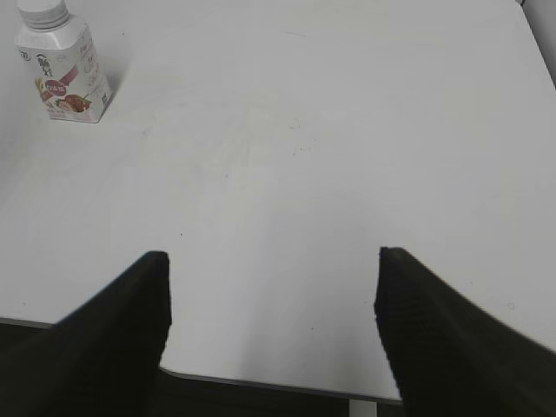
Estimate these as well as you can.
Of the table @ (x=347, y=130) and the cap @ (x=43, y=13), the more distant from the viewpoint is the table.
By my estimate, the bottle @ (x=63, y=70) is 360 mm from the camera.
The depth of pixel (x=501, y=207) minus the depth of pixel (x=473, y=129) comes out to -57 mm.
